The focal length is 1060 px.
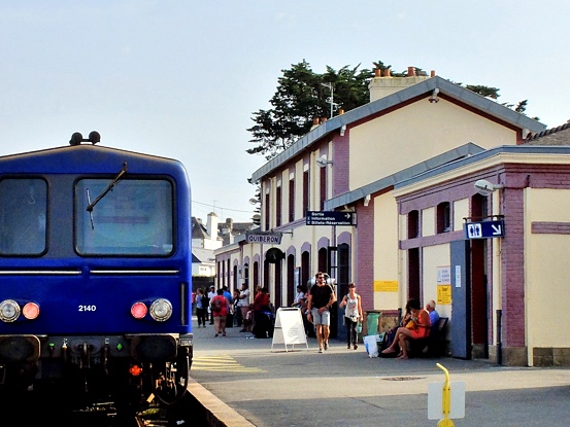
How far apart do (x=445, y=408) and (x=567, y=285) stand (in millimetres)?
10946

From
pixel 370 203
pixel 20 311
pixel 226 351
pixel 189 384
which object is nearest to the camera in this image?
pixel 20 311

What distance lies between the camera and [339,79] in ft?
202

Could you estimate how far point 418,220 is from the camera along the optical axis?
73.6 feet

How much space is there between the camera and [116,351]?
36.0ft

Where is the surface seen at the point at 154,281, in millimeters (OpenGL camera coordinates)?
(-1381, -718, -11128)

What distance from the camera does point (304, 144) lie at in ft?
110

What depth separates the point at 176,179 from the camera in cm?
1141

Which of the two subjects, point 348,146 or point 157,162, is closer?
point 157,162

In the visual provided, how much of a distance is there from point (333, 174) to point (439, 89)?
3.99 metres

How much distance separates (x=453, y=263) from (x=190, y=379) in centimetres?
651

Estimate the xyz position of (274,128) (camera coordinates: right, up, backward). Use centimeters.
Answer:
(-62, 510, -6343)

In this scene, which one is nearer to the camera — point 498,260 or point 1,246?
point 1,246

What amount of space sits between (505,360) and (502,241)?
6.48 feet

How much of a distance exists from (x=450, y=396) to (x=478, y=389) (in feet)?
20.2

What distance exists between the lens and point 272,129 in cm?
6345

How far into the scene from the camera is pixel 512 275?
697 inches

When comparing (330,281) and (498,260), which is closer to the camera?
(498,260)

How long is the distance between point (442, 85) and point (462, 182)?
11981 millimetres

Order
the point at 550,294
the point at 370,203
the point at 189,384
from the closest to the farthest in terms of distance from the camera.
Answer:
the point at 189,384 → the point at 550,294 → the point at 370,203

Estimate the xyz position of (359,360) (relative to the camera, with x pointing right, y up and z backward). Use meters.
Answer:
(1.36, -2.71, -19.57)

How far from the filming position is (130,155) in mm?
11409

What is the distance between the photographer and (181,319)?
11.1 metres
